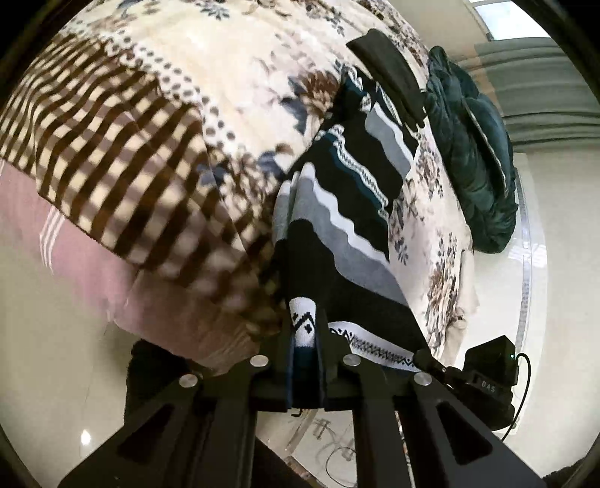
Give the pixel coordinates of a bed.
232,71

